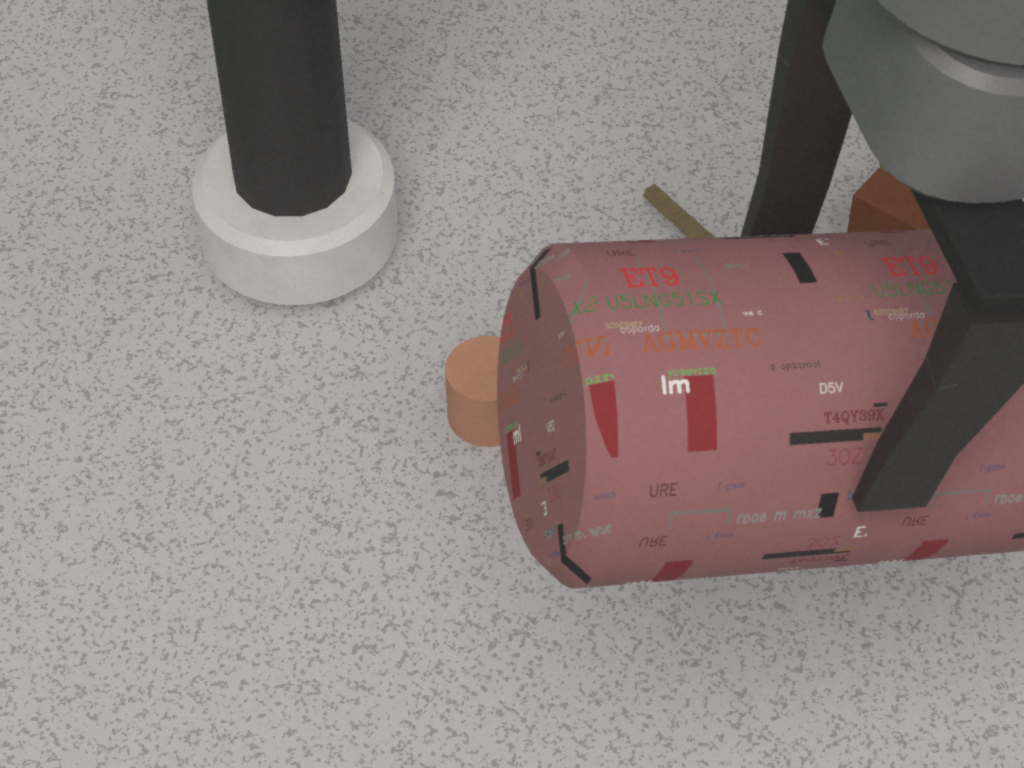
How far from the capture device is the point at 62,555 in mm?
759

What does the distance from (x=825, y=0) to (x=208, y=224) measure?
0.331 metres

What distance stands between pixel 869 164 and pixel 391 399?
0.218m

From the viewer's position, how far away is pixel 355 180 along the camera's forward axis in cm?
82.1

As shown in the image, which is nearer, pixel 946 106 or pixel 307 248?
pixel 946 106

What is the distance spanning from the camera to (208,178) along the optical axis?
82.2 cm

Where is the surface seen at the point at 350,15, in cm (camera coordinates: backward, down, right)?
(-92.9, -15.5, -6.8)

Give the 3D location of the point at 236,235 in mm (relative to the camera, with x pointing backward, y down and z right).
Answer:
(-806, -54, -100)

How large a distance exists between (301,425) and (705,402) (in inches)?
11.32

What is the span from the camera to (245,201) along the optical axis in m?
0.814

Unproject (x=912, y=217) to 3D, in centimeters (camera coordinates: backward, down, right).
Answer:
(-80.5, -6.1, 14.6)

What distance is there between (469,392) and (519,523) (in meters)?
0.183

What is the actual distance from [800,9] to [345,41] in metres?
0.394

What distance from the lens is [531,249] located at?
0.846 meters

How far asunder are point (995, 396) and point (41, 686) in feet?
1.174

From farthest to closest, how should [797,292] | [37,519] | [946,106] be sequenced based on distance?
1. [37,519]
2. [797,292]
3. [946,106]

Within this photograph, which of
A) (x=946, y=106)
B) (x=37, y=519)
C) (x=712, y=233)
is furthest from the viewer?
(x=712, y=233)

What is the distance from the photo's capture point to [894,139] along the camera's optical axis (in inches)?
19.25

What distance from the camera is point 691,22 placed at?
92.5 cm

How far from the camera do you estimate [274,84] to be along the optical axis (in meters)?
0.758

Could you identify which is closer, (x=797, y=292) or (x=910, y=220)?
(x=797, y=292)

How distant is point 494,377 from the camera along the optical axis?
77.3 cm
